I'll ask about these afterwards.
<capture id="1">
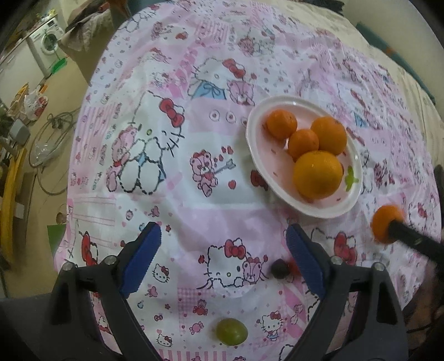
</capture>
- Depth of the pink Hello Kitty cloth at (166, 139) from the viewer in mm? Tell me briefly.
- Maybe 183 mm.
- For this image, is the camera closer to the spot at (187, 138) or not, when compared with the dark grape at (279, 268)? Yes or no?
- no
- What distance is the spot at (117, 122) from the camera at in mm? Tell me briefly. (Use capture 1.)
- About 196 mm.
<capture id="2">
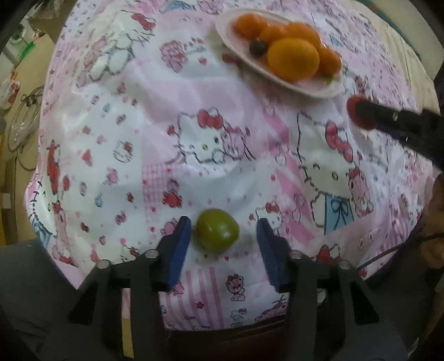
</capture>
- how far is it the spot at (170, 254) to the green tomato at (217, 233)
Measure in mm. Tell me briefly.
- Best guess: 41 mm.
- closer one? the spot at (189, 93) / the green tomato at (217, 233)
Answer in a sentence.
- The green tomato at (217, 233) sits closer.
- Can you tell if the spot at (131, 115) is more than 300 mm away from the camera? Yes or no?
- no
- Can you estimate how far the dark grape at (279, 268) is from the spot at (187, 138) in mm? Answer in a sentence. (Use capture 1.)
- It's about 185 mm.
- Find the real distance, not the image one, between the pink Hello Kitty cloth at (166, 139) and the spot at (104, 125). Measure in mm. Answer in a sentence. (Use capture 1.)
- My estimate is 125 mm.
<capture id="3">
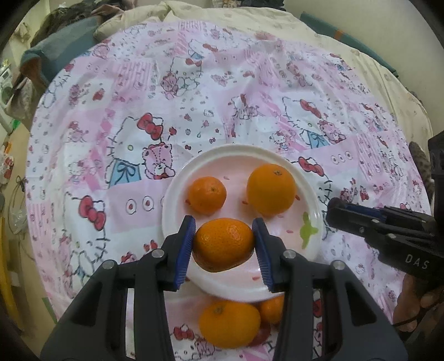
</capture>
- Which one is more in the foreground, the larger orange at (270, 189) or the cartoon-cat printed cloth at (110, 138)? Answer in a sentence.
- That would be the larger orange.
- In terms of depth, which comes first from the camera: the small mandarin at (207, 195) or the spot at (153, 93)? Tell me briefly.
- The small mandarin at (207, 195).
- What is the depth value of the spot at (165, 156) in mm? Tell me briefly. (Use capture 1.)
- Roughly 174 mm.
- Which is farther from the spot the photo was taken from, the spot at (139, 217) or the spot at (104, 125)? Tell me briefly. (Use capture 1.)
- The spot at (104, 125), I'd say.
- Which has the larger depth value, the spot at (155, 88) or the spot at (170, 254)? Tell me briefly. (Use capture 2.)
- Probably the spot at (155, 88).
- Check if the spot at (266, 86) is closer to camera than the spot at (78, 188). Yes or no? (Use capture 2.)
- no
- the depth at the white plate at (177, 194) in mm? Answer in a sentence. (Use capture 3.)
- The depth is 195 mm.
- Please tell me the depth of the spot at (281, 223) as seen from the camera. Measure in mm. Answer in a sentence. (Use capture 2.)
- I'd estimate 139 mm.
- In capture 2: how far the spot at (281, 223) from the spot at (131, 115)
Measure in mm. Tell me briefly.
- Around 160 mm.
